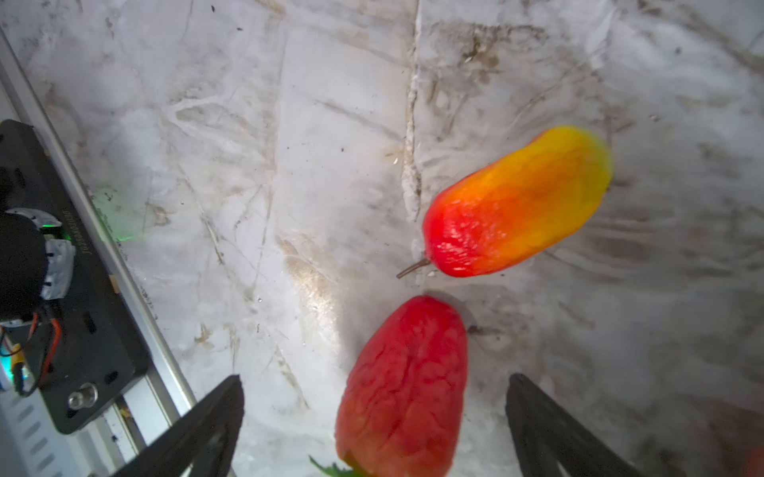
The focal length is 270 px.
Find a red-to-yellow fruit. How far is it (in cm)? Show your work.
Position in the image: (529, 199)
Edges: (494, 163), (544, 249)
Span in the image = √((544 − 494)² + (249 − 163)²) = 99 px
Physical span ≈ 3.6 cm
Depth = focal length × physical span ÷ span in the image = 270 × 3.6 ÷ 99 = 9.8 cm
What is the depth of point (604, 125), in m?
0.131
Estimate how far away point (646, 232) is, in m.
0.125
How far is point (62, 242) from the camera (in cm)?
16.7
